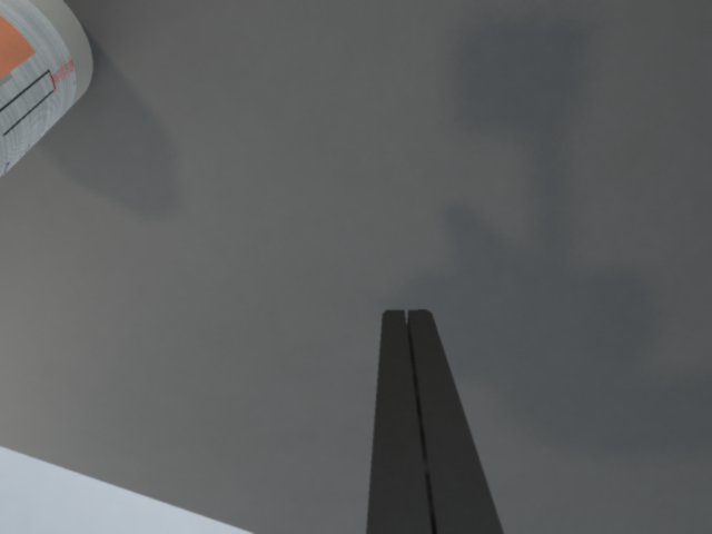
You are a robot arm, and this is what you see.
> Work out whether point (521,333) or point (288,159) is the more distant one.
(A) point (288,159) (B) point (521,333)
(B)
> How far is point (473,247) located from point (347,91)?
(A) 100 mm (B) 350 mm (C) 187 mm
(A)
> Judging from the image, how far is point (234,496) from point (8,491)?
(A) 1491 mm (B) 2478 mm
(B)
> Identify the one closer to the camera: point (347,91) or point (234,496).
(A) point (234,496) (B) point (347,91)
(B)
